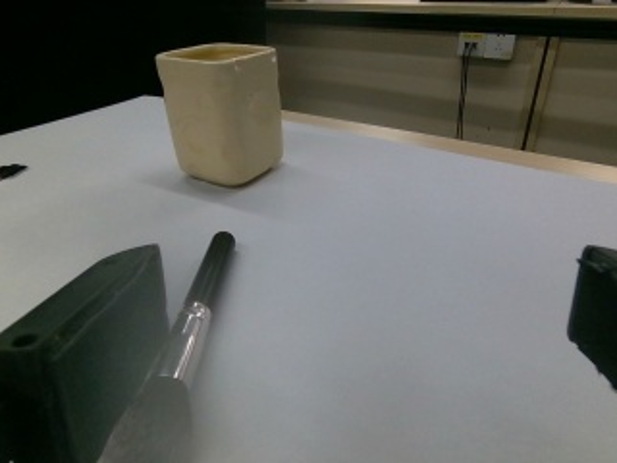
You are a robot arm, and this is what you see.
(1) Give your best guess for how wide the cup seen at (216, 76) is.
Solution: 97 millimetres
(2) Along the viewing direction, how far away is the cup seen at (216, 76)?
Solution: 318 millimetres
